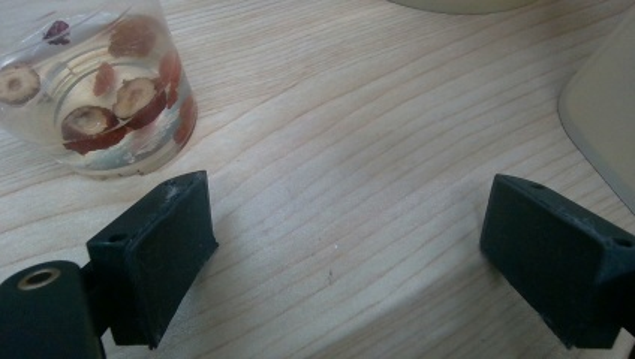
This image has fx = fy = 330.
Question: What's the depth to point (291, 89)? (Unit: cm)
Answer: 12.8 centimetres.

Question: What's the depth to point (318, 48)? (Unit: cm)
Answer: 13.8 centimetres.

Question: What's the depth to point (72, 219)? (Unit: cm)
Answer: 10.4 centimetres.

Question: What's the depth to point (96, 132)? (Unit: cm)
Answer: 8.9 centimetres.

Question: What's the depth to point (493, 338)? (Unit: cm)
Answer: 9.1 centimetres.

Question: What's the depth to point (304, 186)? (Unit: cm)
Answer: 11.0 centimetres.

